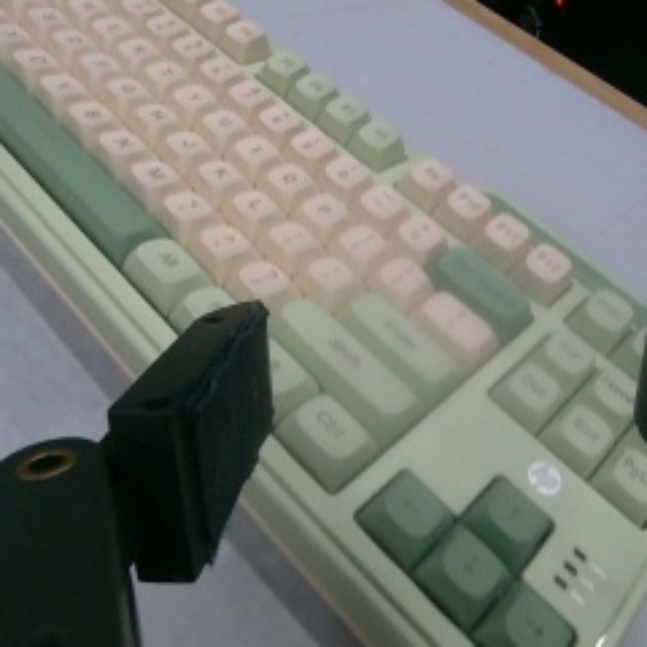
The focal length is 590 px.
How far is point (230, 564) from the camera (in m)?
0.149
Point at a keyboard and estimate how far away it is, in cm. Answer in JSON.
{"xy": [198, 181], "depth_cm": 20.0}
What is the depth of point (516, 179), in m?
0.319
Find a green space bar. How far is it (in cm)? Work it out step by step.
Pixel: (114, 222)
Endpoints: (25, 166), (62, 130)
Size in pixels = √((62 − 25)² + (166 − 130)²) = 52 px
Real size ≈ 1.7 cm
Depth = focal length × real size ÷ size in pixels = 590 × 1.7 ÷ 52 = 19.3 cm
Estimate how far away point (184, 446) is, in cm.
6.8
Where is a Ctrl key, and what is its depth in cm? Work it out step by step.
Pixel: (319, 435)
Endpoints: (297, 410), (356, 473)
Size in pixels = √((356 − 297)² + (473 − 410)²) = 86 px
Real size ≈ 2.2 cm
Depth = focal length × real size ÷ size in pixels = 590 × 2.2 ÷ 86 = 15.1 cm
